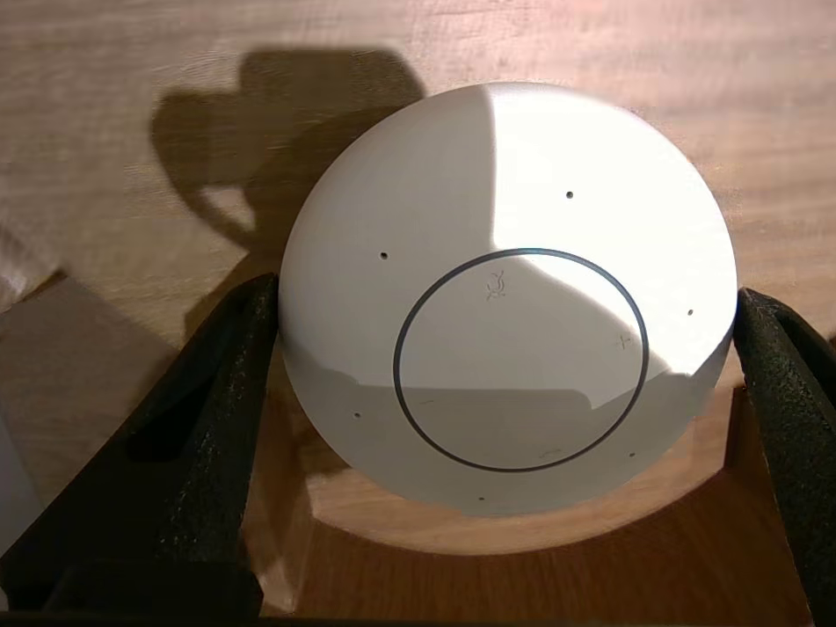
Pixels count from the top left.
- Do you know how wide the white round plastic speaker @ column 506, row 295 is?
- About 9.5 cm, judging by the image.
